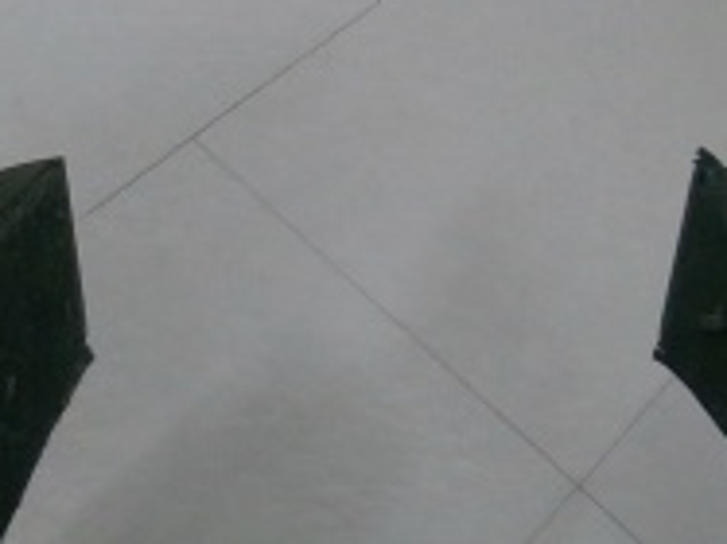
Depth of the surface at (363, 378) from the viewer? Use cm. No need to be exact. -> 14
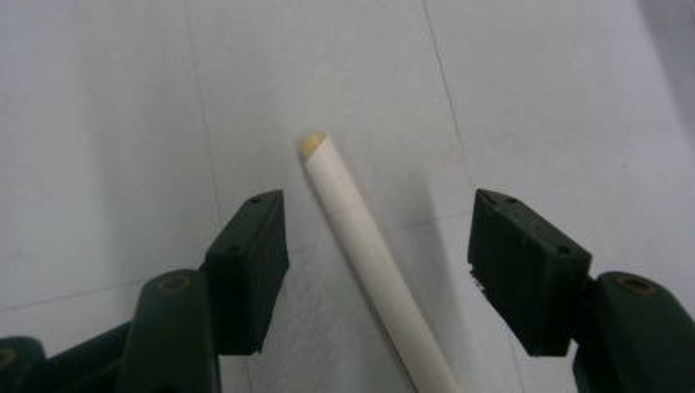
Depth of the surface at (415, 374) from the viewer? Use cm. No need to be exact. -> 12
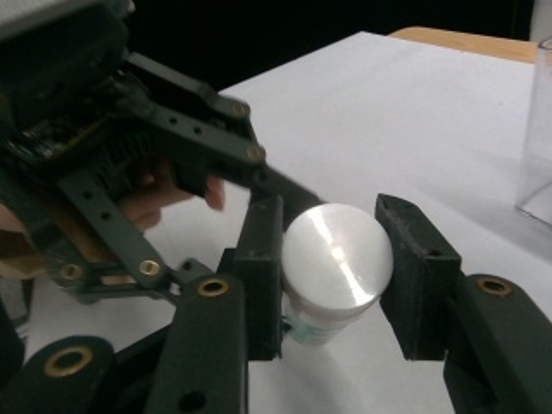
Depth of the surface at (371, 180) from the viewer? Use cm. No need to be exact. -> 29
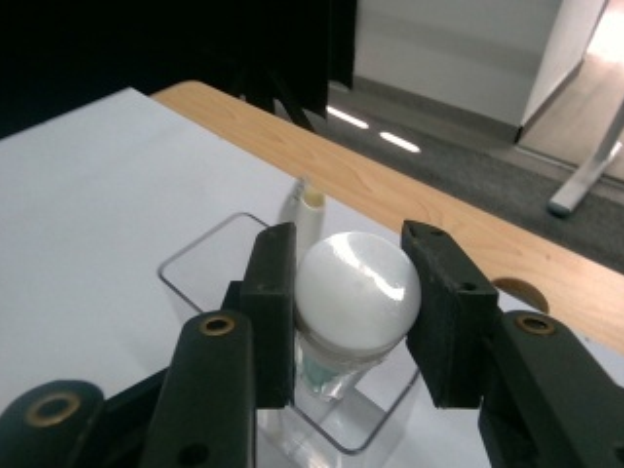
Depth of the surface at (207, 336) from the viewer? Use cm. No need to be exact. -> 7
